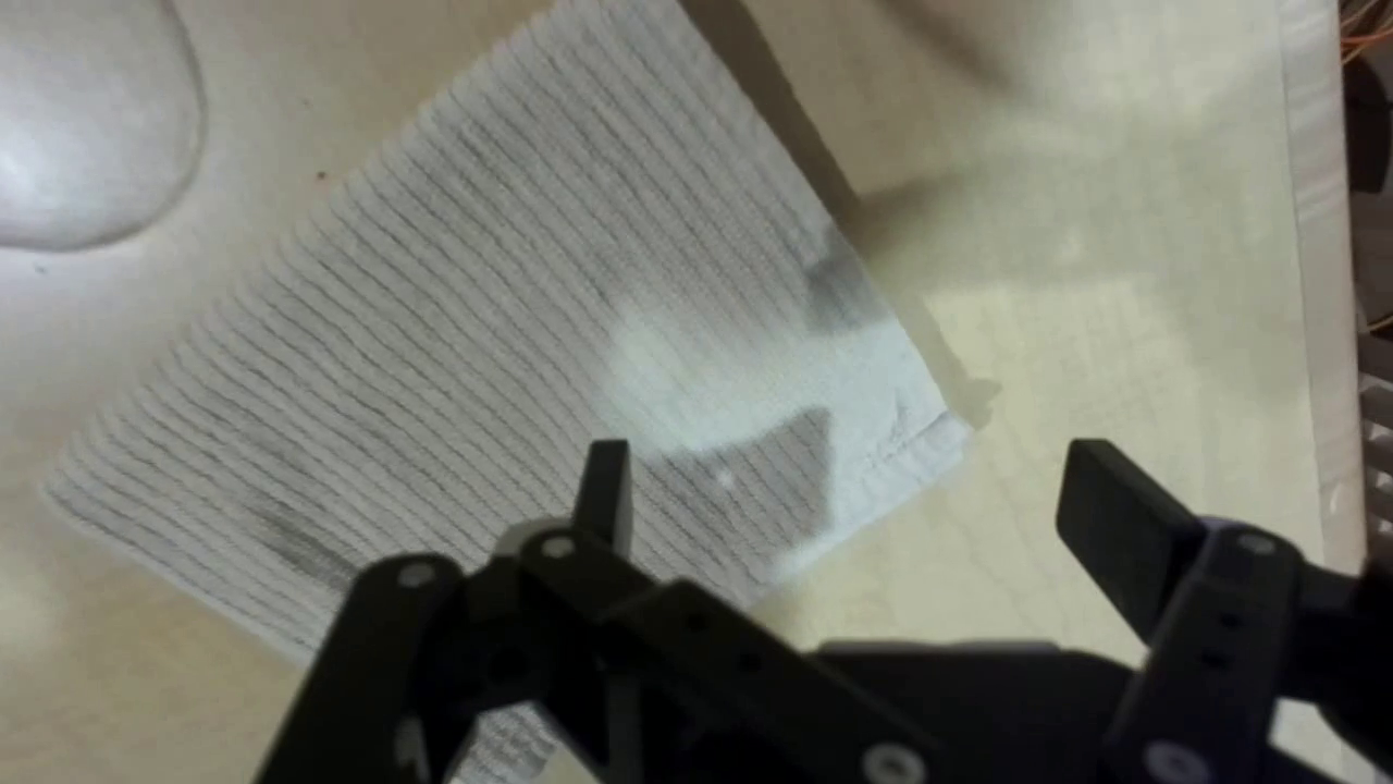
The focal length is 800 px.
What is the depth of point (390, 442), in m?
0.236
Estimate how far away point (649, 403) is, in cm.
24.2
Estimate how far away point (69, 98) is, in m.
0.198
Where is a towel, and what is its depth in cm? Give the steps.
Location: (572, 276)
Opposite edges: (231, 617), (812, 192)
Size in the image = sqrt((812 - 231)^2 + (617 - 192)^2) = 720 px
Actual size: about 22.1 cm
Depth = focal length * actual size / size in the image = 800 * 22.1 / 720 = 24.6 cm
